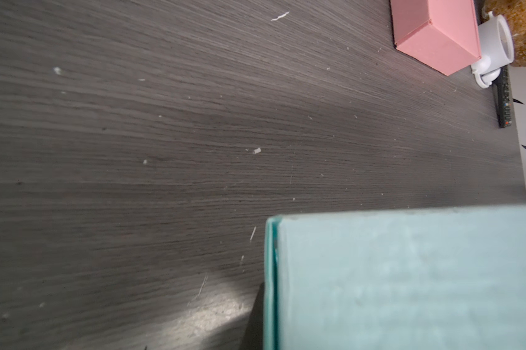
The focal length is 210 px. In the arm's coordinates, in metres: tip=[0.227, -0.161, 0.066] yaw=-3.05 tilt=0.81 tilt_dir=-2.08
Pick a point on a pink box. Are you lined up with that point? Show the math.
Pink box: at (435, 26)
Where the gripper would land, going straight down: (236, 270)
Gap right in the image: about 0.214 m
Gap up in the image: about 0.235 m
Image right, in the arm's axes = (cos(yaw), sin(yaw)) = (cos(-3.05), sin(-3.05)) = (-0.996, -0.091)
Image up, in the arm's axes = (-sin(yaw), cos(yaw)) = (0.091, -0.996)
Move = gap right * image right + gap up * image up = 0.214 * (-0.996, -0.091) + 0.235 * (0.091, -0.996) = (-0.192, -0.254) m
Target = tip + move = (0.227, -0.161) + (-0.192, -0.254) = (0.035, -0.415) m
Distance to move = sqrt((-0.192)^2 + (-0.254)^2) = 0.318 m
Lined up (within 0.02 m)? 0.318 >= 0.02, so no
